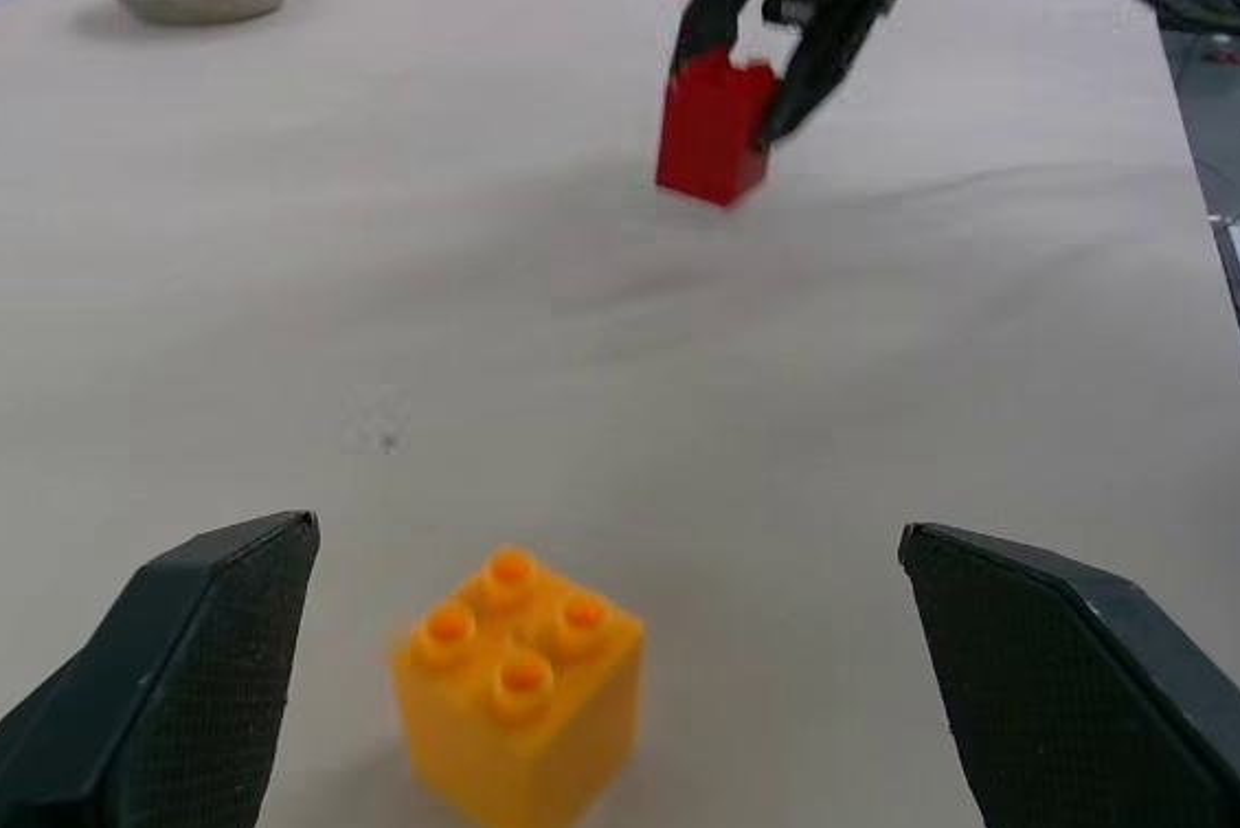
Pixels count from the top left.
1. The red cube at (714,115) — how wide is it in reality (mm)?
approximately 38 mm
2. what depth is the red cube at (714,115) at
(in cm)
approximately 32.9 cm
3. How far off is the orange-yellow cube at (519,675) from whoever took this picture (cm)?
approximately 14.2 cm
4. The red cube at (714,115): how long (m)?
approximately 0.055 m
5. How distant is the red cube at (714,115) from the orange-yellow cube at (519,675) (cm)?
approximately 26.4 cm
